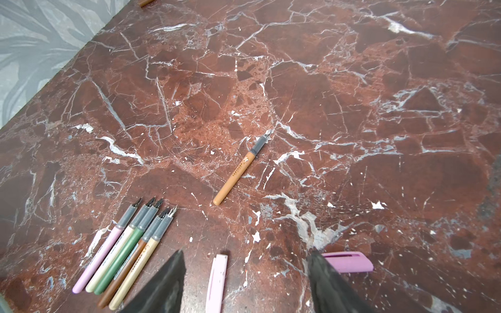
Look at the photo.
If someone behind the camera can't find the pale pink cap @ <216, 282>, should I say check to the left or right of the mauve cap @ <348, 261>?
left
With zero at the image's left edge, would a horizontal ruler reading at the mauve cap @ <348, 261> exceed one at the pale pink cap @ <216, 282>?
yes
